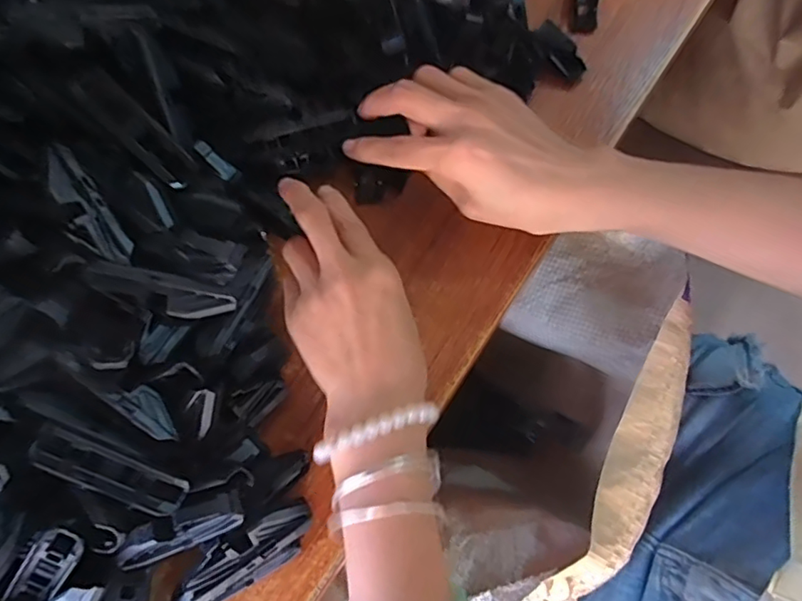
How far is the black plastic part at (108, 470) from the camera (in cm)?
28.1
